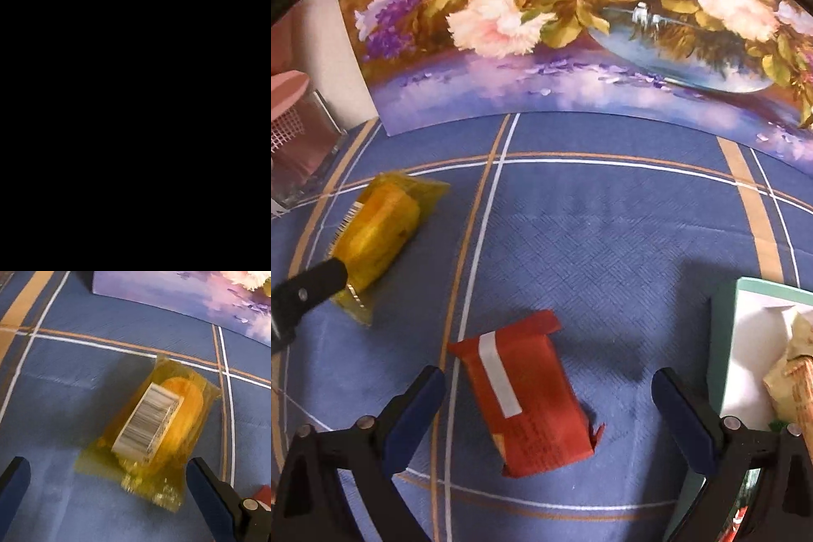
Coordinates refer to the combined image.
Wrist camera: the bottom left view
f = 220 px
Input: Distance from pixel x=187, y=294 to the yellow wrapped snack at pixel x=154, y=429 (cm)? Format: JSON
Output: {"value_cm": 17.1}
Input: Is pixel x=203, y=366 nearer to the camera than the yellow wrapped snack at pixel x=154, y=429, or the other way round? Format: JSON
Output: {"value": "yellow wrapped snack at pixel x=154, y=429"}
Input: In this picture, how far from the camera is pixel x=189, y=413 (cm)? Format: JSON
Output: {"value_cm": 14.2}
Input: Work out whether pixel x=63, y=292 or pixel x=82, y=523 is the more distant one. Format: JSON
Output: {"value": "pixel x=63, y=292"}
Input: What's the distance to pixel x=187, y=294 from the camera position (cm)? Format: JSON
Output: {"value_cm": 21.8}
Input: Give the depth of pixel x=266, y=413 relative to the camera. Report lengths in cm. Format: JSON
Output: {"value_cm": 20.8}
Input: Could you work out the distance between pixel x=266, y=413 and pixel x=82, y=523 (cm)? Format: JSON
Output: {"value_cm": 20.9}
Input: From this vantage point, how far off is pixel x=98, y=283 (cm)? Format: JSON
Output: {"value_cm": 21.4}
